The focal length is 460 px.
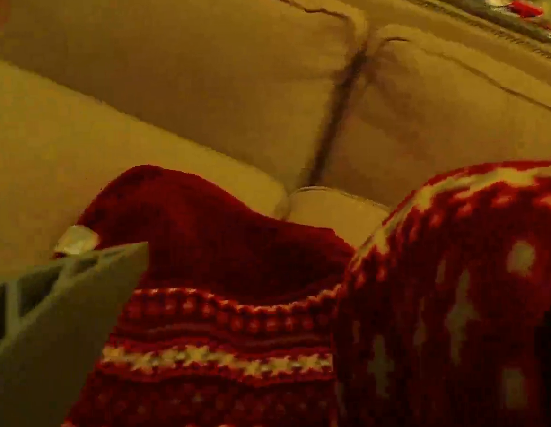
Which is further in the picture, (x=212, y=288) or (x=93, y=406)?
(x=212, y=288)

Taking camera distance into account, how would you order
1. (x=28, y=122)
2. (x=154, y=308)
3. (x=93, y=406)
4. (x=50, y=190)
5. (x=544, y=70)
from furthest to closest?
1. (x=544, y=70)
2. (x=28, y=122)
3. (x=50, y=190)
4. (x=154, y=308)
5. (x=93, y=406)

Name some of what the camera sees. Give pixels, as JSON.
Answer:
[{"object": "blanket", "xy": [496, 249]}]

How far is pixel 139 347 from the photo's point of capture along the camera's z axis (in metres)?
0.383

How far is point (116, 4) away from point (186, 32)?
5.37 inches

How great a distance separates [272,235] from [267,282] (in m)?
0.063

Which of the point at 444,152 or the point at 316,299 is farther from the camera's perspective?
the point at 444,152

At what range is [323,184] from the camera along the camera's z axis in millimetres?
761

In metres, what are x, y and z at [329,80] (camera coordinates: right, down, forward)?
(0.086, -0.209, 0.719)

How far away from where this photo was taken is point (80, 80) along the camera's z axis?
0.733 m

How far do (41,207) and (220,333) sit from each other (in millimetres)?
247

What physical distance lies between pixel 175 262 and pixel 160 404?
13.6cm

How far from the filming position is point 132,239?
0.454m

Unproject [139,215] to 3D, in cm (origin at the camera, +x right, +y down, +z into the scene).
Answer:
(-13.7, 0.4, 47.1)

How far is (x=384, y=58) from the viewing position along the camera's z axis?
69.7 centimetres

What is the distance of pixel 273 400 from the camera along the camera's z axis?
36.6 centimetres

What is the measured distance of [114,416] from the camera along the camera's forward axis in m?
0.341

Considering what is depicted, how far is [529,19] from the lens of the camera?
4.672ft
